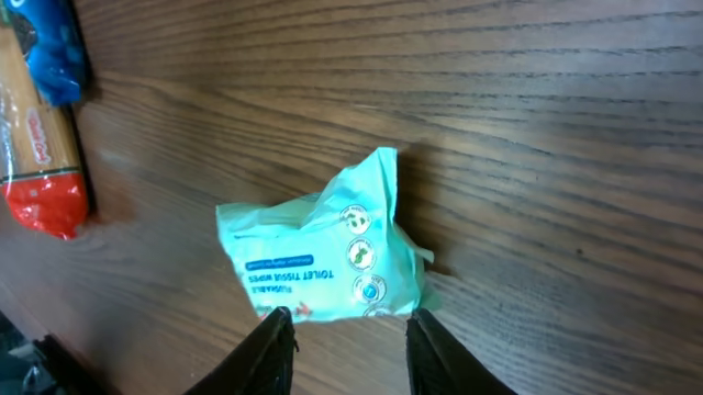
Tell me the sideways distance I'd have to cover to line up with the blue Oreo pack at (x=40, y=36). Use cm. 25.1 left
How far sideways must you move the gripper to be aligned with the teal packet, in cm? 1.0 left
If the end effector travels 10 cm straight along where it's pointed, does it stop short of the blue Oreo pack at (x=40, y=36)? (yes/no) Yes.
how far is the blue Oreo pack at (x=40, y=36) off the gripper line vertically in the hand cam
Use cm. 7.0 up
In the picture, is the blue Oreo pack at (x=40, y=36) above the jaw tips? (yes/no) Yes.
